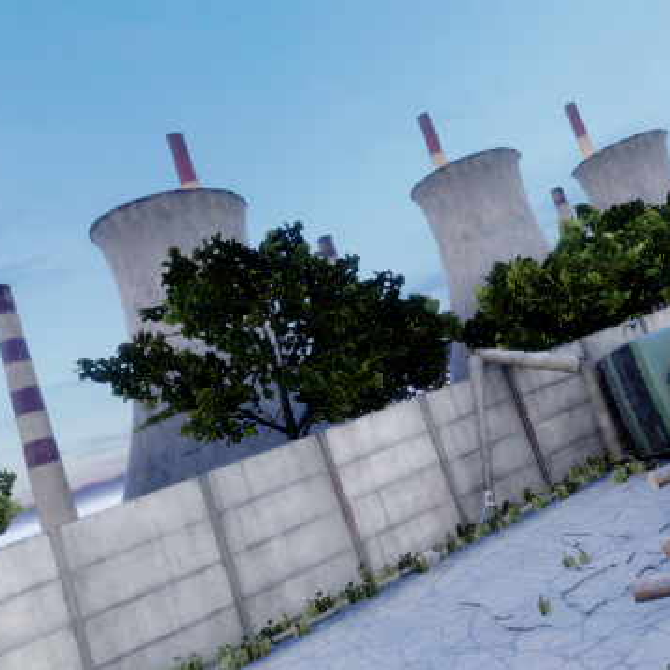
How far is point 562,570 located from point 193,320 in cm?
1100

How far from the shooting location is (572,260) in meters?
21.0

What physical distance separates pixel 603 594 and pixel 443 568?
4920 millimetres

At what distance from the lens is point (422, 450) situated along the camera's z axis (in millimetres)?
15710

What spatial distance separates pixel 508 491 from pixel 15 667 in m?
11.4

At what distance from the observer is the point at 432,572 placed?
13.4 m

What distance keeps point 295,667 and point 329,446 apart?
5077 mm

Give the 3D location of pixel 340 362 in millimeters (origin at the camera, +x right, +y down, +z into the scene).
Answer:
(315, 875, 19098)

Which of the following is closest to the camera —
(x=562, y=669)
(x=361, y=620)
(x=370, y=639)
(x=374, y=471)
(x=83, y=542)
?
(x=562, y=669)

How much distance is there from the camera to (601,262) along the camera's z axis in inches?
907

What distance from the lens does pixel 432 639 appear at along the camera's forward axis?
990 cm

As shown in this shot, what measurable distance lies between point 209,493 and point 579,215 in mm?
31224

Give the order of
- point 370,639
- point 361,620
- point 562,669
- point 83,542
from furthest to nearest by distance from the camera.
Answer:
point 83,542 > point 361,620 > point 370,639 > point 562,669

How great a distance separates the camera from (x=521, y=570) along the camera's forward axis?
11201 mm

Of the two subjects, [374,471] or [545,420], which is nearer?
[374,471]

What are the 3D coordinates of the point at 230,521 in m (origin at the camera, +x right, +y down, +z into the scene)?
(-2.21, 4.17, 14.02)

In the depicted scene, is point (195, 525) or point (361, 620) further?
point (195, 525)

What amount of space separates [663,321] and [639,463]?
628 centimetres

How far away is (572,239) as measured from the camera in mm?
22828

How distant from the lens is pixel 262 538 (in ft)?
46.3

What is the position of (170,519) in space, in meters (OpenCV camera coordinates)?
(-3.37, 3.93, 13.58)

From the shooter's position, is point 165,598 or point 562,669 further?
point 165,598

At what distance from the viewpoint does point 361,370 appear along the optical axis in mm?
18287
